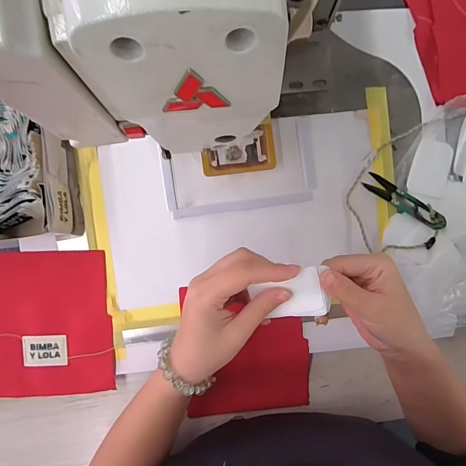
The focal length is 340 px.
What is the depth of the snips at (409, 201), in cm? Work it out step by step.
Edge pixels: (362, 182), (442, 228)
Physical span: about 10.8 cm
Span in the image = sqrt((442 - 362)^2 + (228 - 182)^2) = 92 px
Distance from the camera = focal length * physical span / span in the image = 340 * 10.8 / 92 = 39.9 cm
